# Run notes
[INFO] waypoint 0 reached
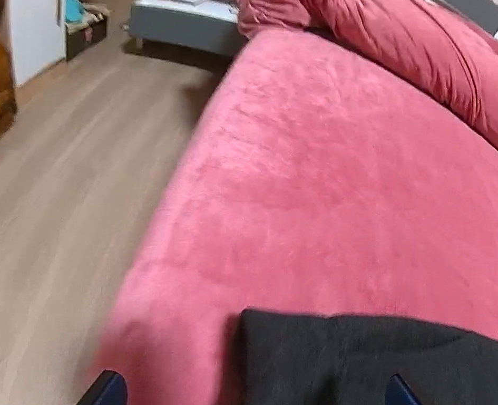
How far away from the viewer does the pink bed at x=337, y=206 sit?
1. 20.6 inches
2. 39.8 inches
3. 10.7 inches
3. 10.7 inches
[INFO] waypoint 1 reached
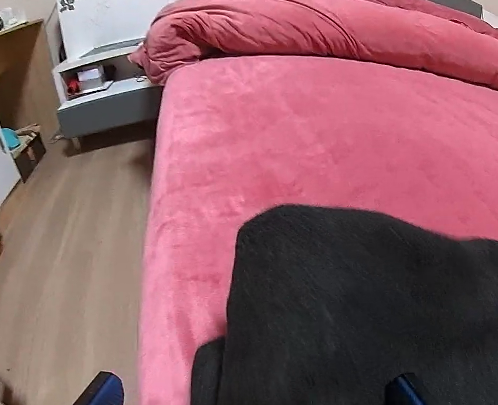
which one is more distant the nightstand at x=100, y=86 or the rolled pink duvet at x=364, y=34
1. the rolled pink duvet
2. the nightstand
2. the nightstand
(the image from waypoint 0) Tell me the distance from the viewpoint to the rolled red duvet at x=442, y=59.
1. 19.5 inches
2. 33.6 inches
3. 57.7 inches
1. 19.5 inches
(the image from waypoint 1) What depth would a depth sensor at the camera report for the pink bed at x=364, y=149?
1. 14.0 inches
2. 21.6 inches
1. 14.0 inches
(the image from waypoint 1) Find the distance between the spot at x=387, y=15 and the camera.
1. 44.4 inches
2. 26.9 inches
2. 26.9 inches
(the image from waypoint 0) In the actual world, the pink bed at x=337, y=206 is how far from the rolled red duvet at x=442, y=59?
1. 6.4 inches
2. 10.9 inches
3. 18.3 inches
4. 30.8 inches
3. 18.3 inches
